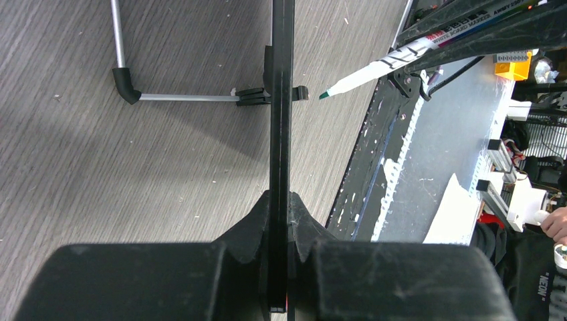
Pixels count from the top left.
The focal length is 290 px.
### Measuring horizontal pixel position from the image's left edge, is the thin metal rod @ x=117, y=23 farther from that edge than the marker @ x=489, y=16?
no

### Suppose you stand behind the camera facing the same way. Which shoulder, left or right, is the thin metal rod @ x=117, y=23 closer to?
left

